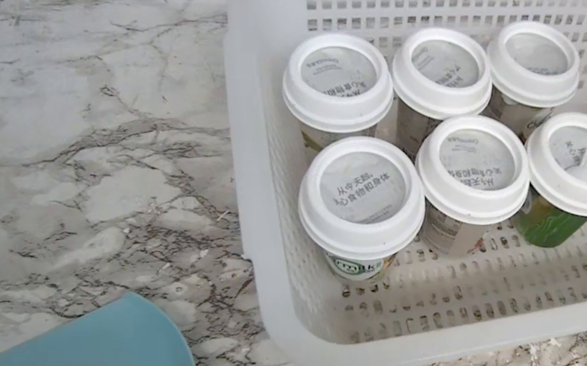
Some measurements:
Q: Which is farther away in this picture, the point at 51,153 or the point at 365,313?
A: I think the point at 51,153.
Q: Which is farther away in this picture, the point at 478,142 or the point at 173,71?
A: I think the point at 173,71.
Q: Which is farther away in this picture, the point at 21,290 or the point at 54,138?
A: I think the point at 54,138.
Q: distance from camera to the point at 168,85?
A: Somewhere near 17.9in.
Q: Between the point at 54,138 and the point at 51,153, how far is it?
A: Somewhere around 0.5in.
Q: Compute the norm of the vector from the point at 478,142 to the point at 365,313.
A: About 5.1in.
